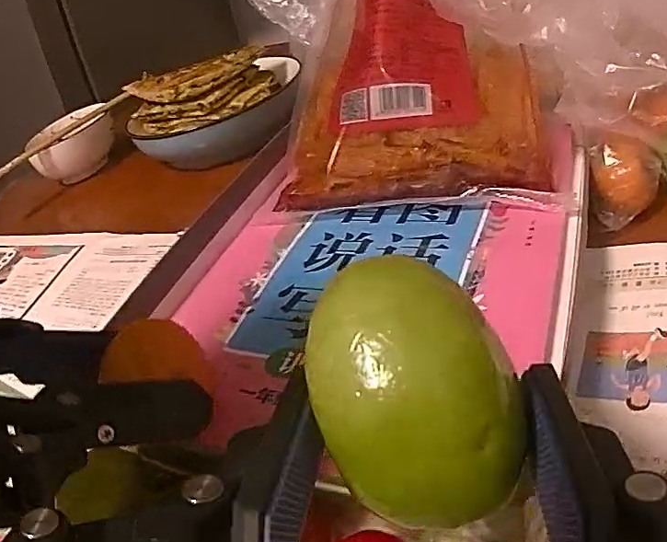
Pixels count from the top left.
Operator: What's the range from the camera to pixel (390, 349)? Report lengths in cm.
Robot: 9.3
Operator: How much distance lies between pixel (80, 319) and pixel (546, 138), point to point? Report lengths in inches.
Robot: 13.1
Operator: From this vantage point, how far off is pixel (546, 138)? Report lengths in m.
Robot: 0.320
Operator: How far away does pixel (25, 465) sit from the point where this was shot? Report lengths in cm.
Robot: 10.0
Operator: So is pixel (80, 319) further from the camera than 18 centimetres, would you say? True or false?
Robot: true
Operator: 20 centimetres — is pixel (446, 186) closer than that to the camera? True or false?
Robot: false
